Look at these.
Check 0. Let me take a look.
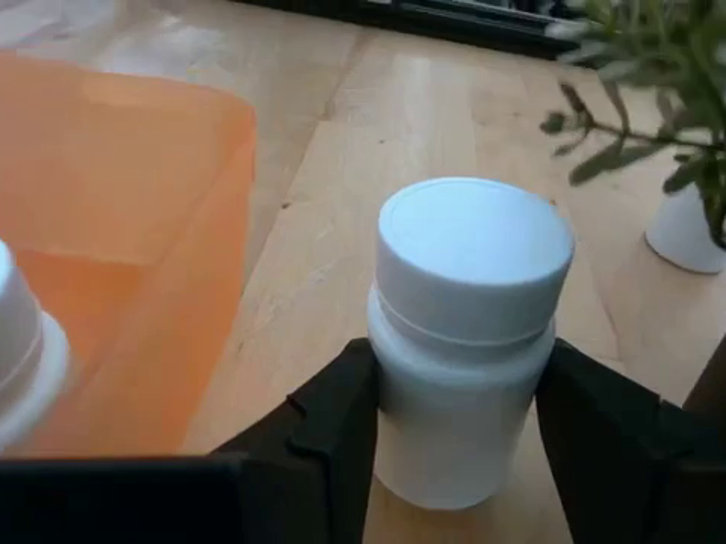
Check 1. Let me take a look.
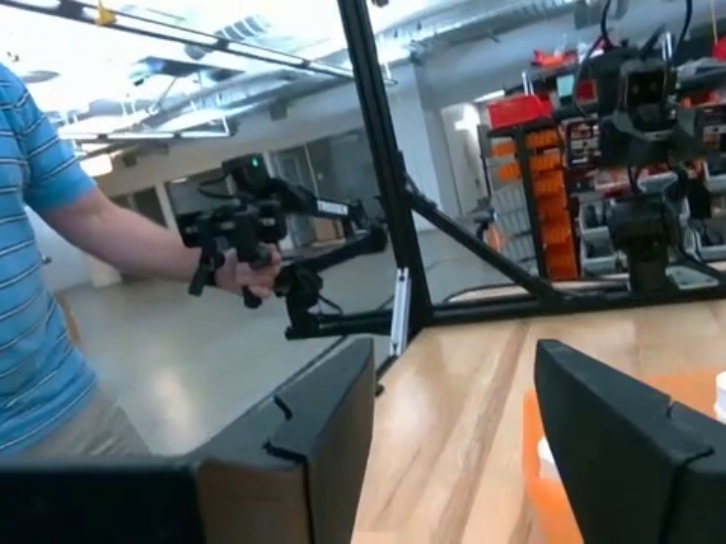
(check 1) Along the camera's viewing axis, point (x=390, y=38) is 506.9 cm out.
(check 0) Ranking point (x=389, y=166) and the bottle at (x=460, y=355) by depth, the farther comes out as point (x=389, y=166).
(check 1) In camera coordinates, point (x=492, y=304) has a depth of 82.2 cm.
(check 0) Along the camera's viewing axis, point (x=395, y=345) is 9.0 cm out.
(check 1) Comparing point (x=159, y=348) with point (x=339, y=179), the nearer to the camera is point (x=159, y=348).
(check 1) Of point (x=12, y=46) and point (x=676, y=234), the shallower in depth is point (x=676, y=234).
